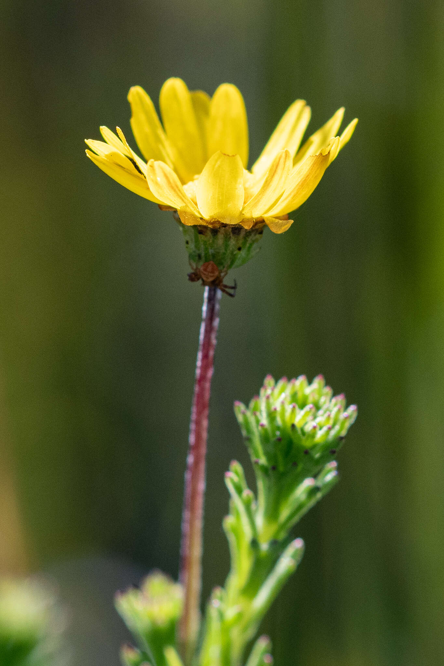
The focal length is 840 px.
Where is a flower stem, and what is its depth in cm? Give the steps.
Location: (197, 478)
Opposite edges: (187, 662), (208, 289)
Size in pixels = sqrt((208 - 187)**2 + (662 - 289)**2) = 374 px
Physical size ~ 4.0 cm
Depth = focal length * physical size / size in pixels = 840 * 4.0 / 374 = 9.0 cm
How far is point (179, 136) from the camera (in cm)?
10.1
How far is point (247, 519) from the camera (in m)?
0.094
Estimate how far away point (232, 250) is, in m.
0.088
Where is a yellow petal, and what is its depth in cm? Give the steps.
Location: (181, 128)
Opposite edges: (171, 78), (192, 177)
Size in pixels = sqrt((192 - 171)**2 + (177 - 78)**2) = 101 px
Physical size ~ 1.2 cm
Depth = focal length * physical size / size in pixels = 840 * 1.2 / 101 = 10.0 cm
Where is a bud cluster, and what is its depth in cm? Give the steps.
Location: (294, 421)
Opposite edges: (242, 432), (355, 408)
Size in pixels = sqrt((355 - 242)**2 + (432 - 408)**2) = 116 px
Physical size ~ 1.2 cm
Depth = focal length * physical size / size in pixels = 840 * 1.2 / 116 = 8.7 cm
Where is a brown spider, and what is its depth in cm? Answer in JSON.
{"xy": [211, 277], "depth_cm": 8.6}
